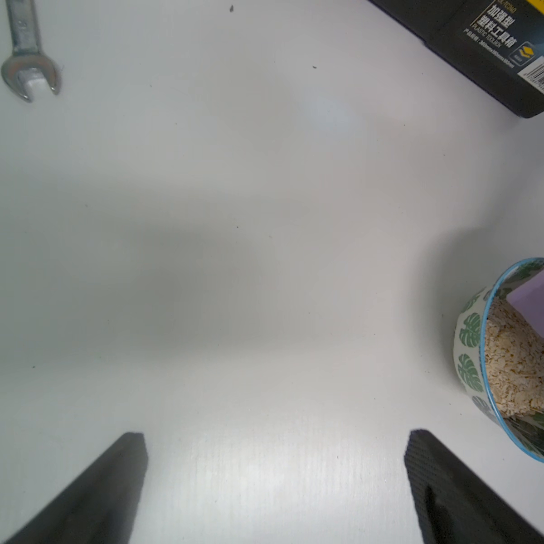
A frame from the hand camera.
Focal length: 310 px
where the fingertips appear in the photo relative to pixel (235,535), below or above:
above
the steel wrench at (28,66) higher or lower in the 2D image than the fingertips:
higher
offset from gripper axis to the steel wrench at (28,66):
left: 13.9 cm / up: 10.7 cm
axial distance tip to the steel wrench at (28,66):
14.0 cm
